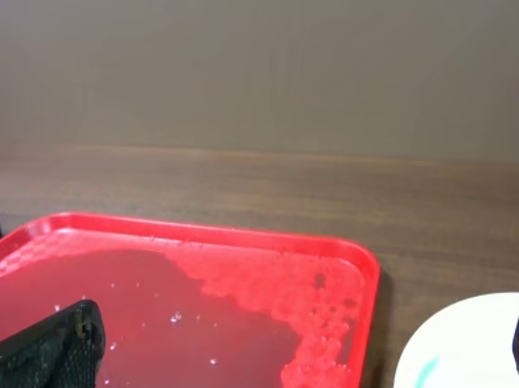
1. Which way should the end effector shift to line up with the wet red tray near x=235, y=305, left or right?
Left, as far as I can tell.
2. How far is the top white plate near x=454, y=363 from where the fingertips are? (in centimetres) Roughly is fine.
Estimated at 24 centimeters.
3. Along the gripper's axis, how far is the wet red tray ahead of the jaws? (in centimetres) Roughly is fine.
Around 21 centimeters to go.
